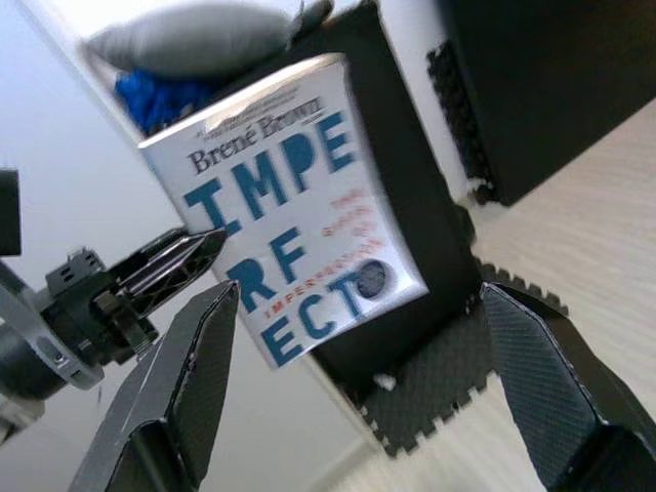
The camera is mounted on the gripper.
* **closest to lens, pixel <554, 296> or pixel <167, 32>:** Pixel <167, 32>
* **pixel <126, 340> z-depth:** 9.3 in
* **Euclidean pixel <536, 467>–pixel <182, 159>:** 8.4 in
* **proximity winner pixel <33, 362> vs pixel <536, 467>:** Pixel <536, 467>
